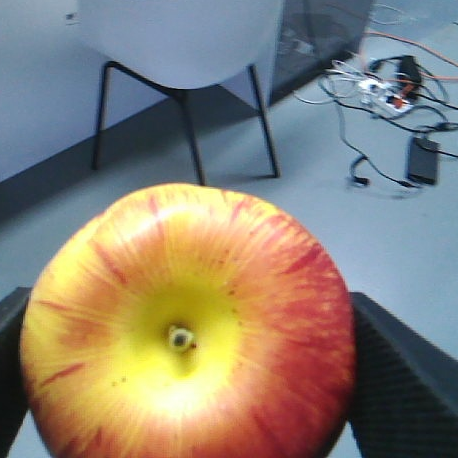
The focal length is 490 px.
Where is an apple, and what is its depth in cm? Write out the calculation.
Location: (188, 325)
Edge pixels: (24, 321), (352, 321)
Size in pixels = 352 - 24 = 328 px
Real size ≈ 6.7 cm
Distance = focal length × real size / size in pixels = 490 × 6.7 / 328 = 10.0 cm
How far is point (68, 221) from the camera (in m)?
1.582
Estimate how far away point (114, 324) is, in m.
0.100
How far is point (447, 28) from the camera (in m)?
2.465
